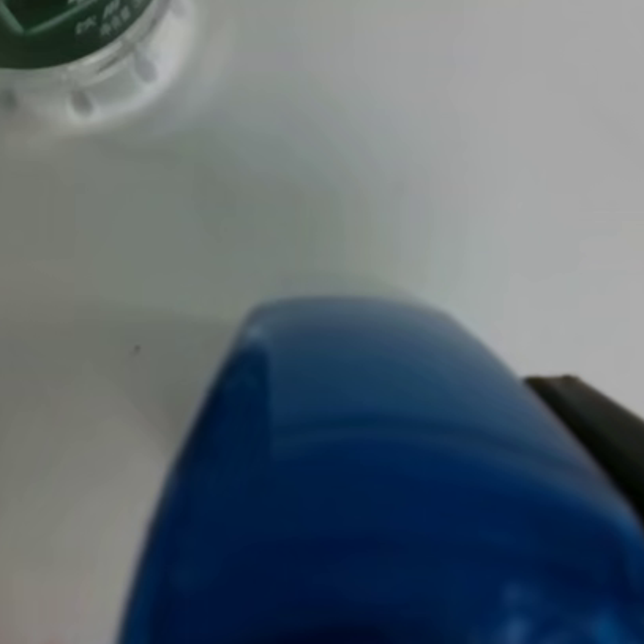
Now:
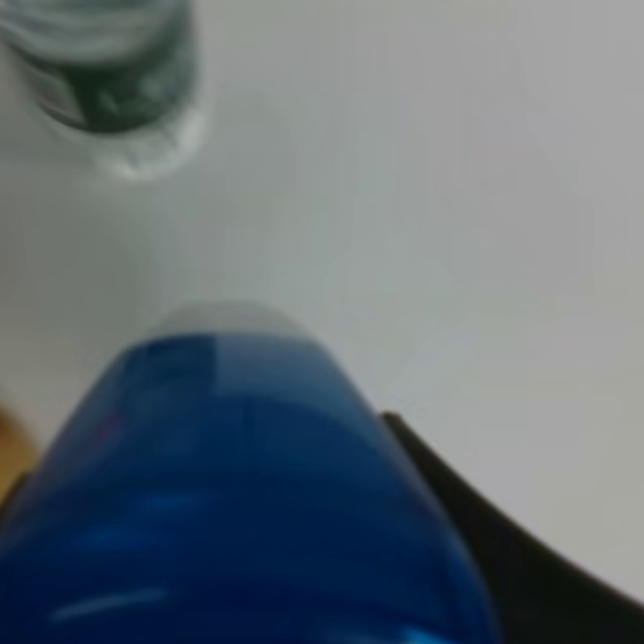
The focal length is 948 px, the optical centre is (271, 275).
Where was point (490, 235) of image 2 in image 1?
[606, 220]
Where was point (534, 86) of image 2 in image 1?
out of view
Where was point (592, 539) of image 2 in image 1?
out of view
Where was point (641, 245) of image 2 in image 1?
out of view
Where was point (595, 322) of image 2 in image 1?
out of view
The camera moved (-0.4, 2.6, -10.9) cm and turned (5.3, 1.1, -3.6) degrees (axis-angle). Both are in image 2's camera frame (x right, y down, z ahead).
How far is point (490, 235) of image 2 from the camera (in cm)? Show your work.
Same point in image 1: (606, 220)
Lens distortion: small
With the camera's turn undone = (606, 220) rotated by (-5.3, -1.1, 3.6) degrees = (586, 328)
Disparity in x = 586 - 490 = 96 px
Pixels from centre = 586 - 271 = 315 px
Depth = (focal length * move right - pixels from centre * move ahead) / disparity = (948 * (-0.4) - 315 * (-10.9)) / 96 = (-379.2 - (-3433.5)) / 96 = 3054.3 / 96 = 31.8 cm
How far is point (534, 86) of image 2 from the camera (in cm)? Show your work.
Same point in image 1: out of view, so can't triangulate
Depth by eye: about 33.3 cm
